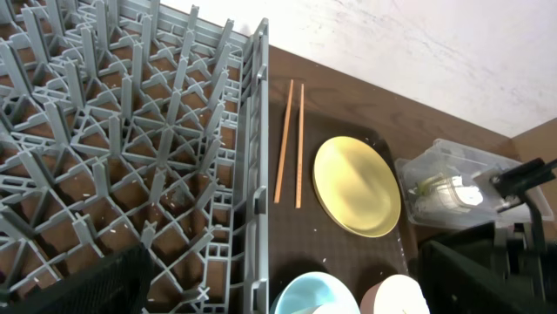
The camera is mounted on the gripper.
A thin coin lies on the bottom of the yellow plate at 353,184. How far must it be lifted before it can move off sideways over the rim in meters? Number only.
0.016
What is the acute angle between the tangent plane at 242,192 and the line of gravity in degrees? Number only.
10
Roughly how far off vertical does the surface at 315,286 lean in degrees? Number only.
25
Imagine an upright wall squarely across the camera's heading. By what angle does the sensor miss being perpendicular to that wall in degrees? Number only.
39
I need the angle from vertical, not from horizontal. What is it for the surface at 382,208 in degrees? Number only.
80
